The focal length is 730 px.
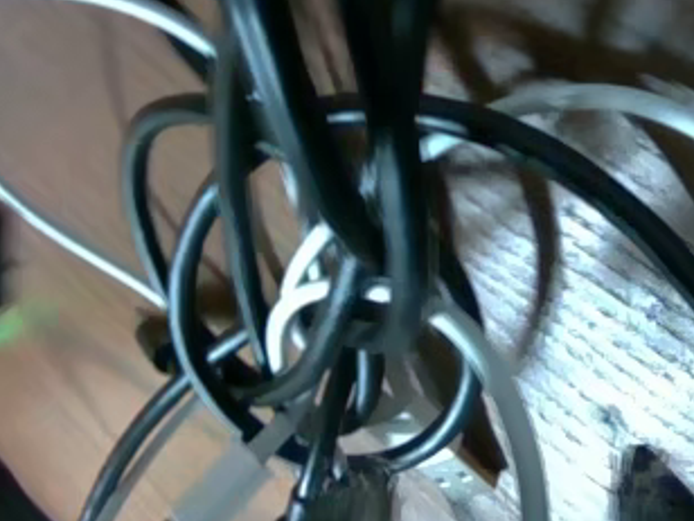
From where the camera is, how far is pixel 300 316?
0.427 ft

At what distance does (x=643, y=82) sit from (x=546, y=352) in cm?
5.0

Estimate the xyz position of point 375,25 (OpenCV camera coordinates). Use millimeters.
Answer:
(3, -26, 81)

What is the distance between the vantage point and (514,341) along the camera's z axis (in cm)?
12.2

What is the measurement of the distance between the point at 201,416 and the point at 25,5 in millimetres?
114

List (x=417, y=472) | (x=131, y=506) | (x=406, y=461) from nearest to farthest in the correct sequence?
(x=406, y=461) < (x=417, y=472) < (x=131, y=506)

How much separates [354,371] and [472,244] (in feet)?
0.098

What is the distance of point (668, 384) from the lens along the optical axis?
104 mm

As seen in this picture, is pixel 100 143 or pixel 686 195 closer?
pixel 686 195

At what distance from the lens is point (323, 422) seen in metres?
0.130

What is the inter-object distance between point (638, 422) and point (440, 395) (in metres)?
0.039

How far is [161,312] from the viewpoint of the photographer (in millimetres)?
207

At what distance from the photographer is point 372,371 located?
0.127m

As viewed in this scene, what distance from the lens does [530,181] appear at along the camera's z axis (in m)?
0.105

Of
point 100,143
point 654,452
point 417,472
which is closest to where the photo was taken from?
point 654,452

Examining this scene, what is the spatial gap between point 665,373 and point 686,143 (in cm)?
3.6

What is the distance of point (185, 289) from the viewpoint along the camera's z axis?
144mm

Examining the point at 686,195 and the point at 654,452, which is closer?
the point at 686,195

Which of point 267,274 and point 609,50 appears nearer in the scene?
point 609,50

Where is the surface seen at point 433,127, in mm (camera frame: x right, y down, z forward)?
(12, -18, 97)

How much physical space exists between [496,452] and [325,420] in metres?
0.035

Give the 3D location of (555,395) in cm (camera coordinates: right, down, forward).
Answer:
(3.6, 2.3, 12.1)

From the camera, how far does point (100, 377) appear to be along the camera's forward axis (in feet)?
0.845
